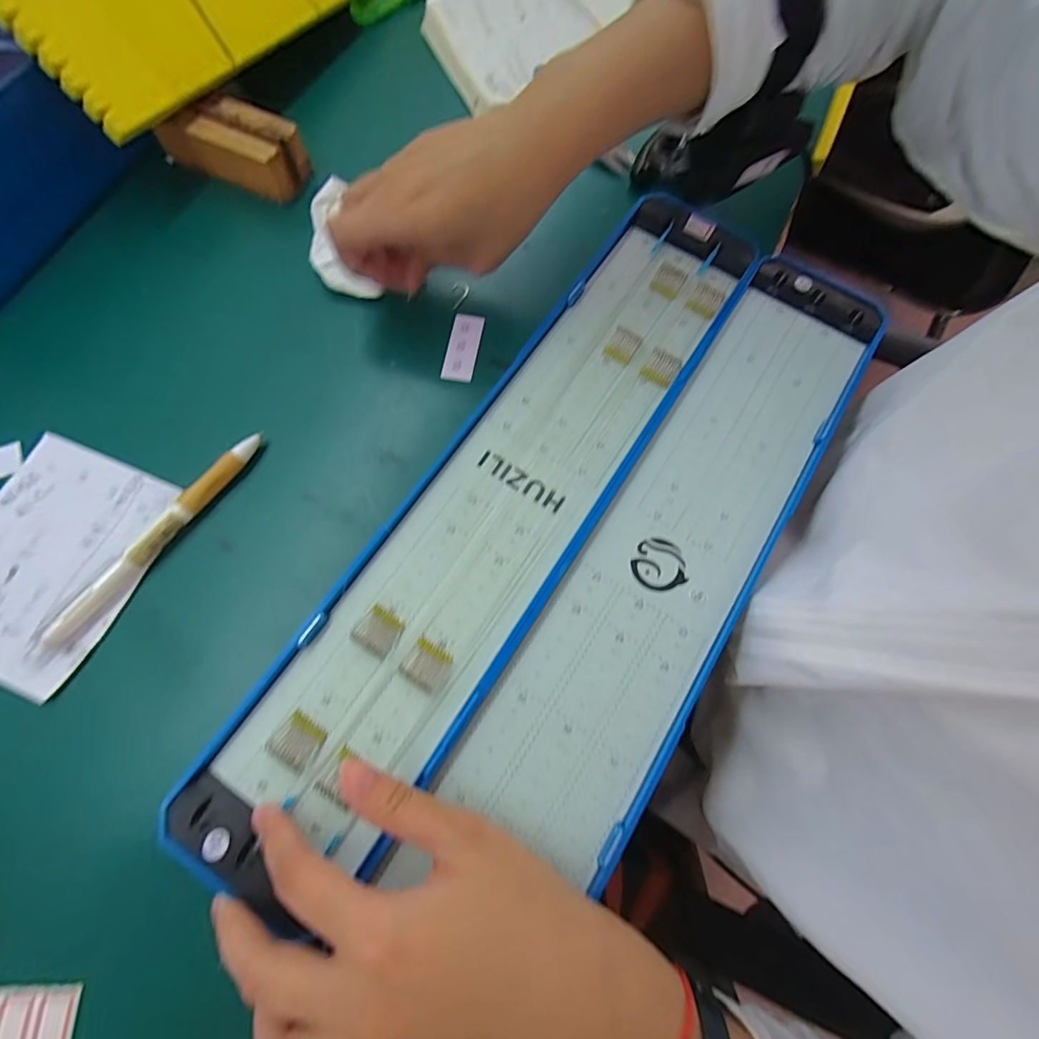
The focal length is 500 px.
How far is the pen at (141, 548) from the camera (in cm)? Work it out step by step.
Edges: (262, 434), (43, 653)
Real size across the line of sight: about 15.9 cm
Size in pixels = sqrt((262 - 43)^2 + (653 - 434)^2) = 310 px
Depth = focal length * real size / size in pixels = 500 * 15.9 / 310 = 25.6 cm
